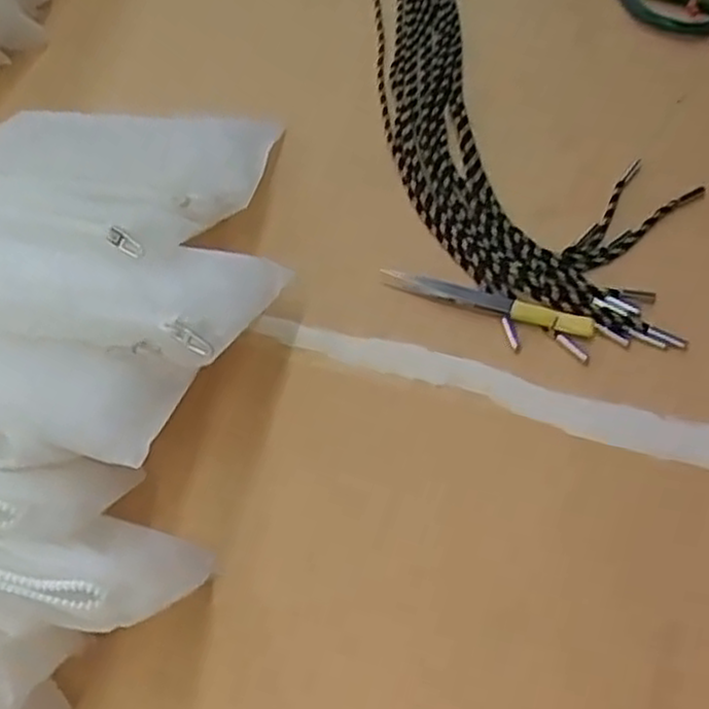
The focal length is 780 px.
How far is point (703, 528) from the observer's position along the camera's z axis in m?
0.437

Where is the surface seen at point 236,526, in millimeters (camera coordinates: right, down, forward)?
(-70, 101, 460)

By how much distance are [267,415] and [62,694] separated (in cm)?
19.2

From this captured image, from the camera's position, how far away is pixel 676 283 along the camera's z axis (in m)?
0.514

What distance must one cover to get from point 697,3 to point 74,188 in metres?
0.505

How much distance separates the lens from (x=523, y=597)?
43.5 centimetres

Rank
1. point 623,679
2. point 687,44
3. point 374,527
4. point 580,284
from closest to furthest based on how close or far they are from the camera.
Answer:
point 623,679 → point 374,527 → point 580,284 → point 687,44

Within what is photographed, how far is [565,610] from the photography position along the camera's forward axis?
429 millimetres

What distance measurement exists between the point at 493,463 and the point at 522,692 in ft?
0.414

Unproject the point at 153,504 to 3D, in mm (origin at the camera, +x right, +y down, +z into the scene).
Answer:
(-117, 88, 457)

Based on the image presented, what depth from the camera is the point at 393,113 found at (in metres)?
0.611

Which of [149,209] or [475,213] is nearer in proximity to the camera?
[149,209]

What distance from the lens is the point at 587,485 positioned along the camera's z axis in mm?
457

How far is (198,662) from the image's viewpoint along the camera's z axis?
41.6cm

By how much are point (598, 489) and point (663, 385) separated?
8.1cm

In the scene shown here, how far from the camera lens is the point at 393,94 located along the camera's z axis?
0.628 m

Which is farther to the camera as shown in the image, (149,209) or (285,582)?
(149,209)

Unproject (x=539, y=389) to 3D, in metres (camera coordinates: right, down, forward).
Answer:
(0.115, 0.022, 0.489)

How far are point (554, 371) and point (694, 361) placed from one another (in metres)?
0.086

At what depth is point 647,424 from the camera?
1.554 feet

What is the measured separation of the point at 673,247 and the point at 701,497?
0.571 ft

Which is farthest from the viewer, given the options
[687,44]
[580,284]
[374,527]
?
[687,44]

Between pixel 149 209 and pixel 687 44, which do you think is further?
pixel 687 44
